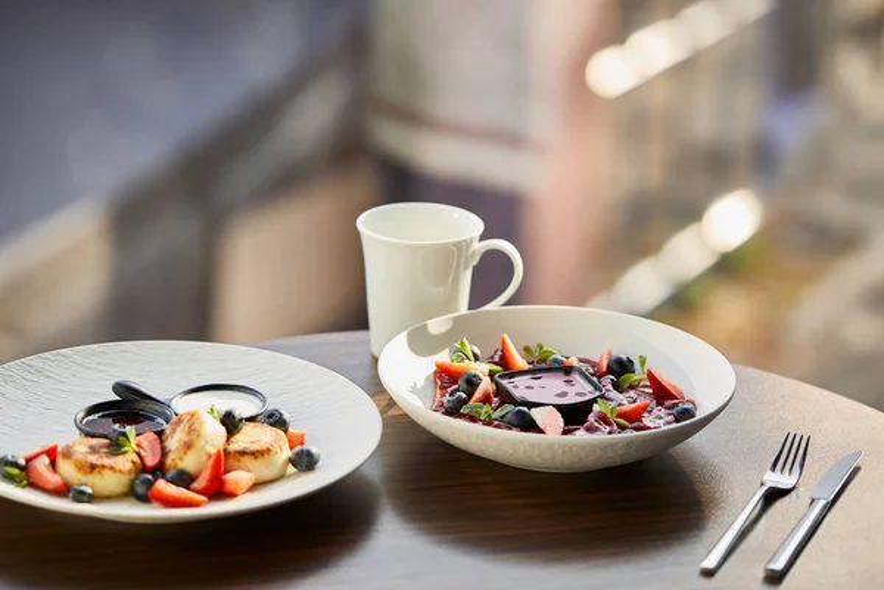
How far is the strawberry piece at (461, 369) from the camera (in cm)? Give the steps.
Opposite edges: (435, 369), (488, 373)
True size ≈ 3.6 cm
Size in the image = √((488 - 435)² + (373 - 369)²) = 53 px
Focal length ≈ 2140 px
Distance from the camera = focal length · true size / size in the image = 2140 · 3.6 / 53 = 145.4 cm
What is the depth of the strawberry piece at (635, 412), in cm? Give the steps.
Opposite edges: (616, 414), (649, 407)
True size ≈ 2.2 cm
Size in the image = √((649 - 616)² + (414 - 407)²) = 34 px
Distance from the camera = focal length · true size / size in the image = 2140 · 2.2 / 34 = 138.5 cm
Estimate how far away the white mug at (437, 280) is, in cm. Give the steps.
Opposite edges: (364, 278), (523, 278)
True size ≈ 11.5 cm
Size in the image = 523 - 364 = 159 px
Distance from the camera = focal length · true size / size in the image = 2140 · 11.5 / 159 = 154.8 cm
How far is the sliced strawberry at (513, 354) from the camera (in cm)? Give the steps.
Opposite edges: (502, 334), (526, 368)
True size ≈ 2.9 cm
Size in the image = √((526 - 502)² + (368 - 334)²) = 42 px
Distance from the camera = focal length · true size / size in the image = 2140 · 2.9 / 42 = 147.8 cm
